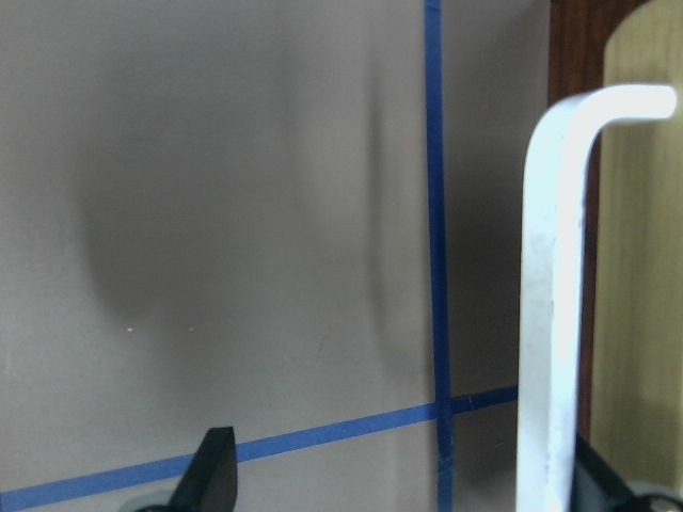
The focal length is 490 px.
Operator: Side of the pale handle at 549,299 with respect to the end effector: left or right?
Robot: Right.
